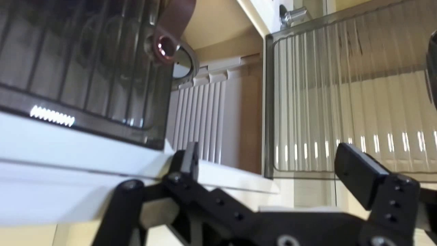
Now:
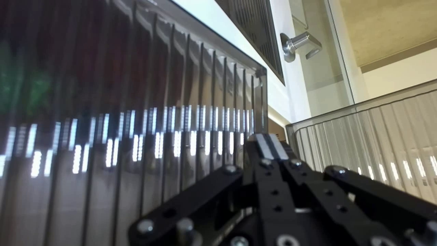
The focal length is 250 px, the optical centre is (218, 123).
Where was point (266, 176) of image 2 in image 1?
on the gripper
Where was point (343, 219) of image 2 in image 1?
on the gripper
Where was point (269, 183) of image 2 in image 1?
on the gripper
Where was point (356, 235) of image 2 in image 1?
on the gripper
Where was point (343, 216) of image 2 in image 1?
on the gripper
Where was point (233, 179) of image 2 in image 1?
on the gripper
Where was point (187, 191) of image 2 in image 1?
on the gripper
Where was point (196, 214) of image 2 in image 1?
on the gripper
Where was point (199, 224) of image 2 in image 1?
on the gripper
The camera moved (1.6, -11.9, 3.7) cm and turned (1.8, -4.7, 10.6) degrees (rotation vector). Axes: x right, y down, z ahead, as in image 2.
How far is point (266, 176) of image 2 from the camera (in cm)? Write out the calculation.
In image 1: it moves with the camera, so can't triangulate
Estimated depth ≈ 11.7 cm
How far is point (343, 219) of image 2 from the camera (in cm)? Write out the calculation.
In image 1: it moves with the camera, so can't triangulate
Estimated depth ≈ 8.4 cm
